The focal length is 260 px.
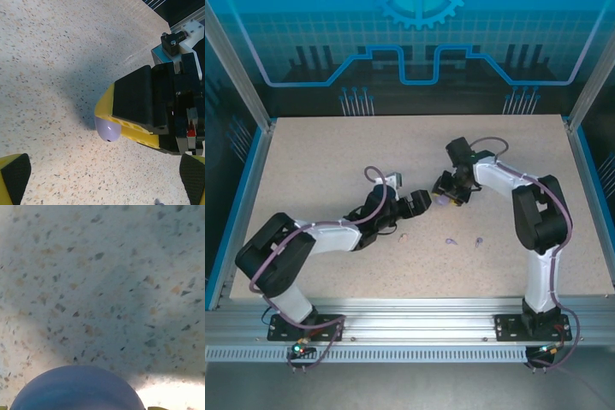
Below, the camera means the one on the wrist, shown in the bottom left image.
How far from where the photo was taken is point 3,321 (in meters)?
0.125

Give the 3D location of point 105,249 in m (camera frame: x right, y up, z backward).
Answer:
(0.001, 0.021, -0.098)

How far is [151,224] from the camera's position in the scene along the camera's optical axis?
9.1 cm

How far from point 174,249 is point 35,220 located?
0.174ft

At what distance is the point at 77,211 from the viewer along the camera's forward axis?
96mm

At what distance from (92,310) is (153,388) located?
0.042 metres

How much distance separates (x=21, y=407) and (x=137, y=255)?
0.211 feet

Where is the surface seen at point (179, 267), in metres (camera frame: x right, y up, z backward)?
(0.026, 0.013, -0.092)

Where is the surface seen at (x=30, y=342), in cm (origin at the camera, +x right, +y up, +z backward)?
(-3.5, -1.7, -12.4)

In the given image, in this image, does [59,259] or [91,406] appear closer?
[91,406]

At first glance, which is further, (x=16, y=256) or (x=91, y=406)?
(x=16, y=256)

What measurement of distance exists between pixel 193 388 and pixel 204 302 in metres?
0.035

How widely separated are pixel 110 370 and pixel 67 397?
0.041 metres

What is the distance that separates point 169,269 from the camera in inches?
3.68

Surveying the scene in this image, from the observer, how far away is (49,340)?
120 millimetres

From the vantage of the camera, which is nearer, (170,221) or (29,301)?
(170,221)

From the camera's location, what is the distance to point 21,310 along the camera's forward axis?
4.68 inches

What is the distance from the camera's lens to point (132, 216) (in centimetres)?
9.2

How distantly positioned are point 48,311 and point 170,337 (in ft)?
0.171

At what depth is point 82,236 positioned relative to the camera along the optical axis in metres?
0.099

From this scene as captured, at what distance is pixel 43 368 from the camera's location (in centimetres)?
12.7
